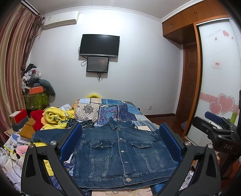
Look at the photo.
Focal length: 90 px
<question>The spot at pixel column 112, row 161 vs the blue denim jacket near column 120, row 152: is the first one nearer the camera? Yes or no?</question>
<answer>yes</answer>
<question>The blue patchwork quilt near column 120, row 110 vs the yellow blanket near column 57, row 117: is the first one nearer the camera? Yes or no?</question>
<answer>no</answer>
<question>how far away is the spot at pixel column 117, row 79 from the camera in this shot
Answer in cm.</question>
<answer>172.6 centimeters</answer>
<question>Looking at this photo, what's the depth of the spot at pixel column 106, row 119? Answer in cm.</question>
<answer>76.8 centimeters</answer>
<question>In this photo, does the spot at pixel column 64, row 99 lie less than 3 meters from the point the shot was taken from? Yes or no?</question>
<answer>yes</answer>
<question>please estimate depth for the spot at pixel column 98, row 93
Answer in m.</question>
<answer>1.730 meters</answer>
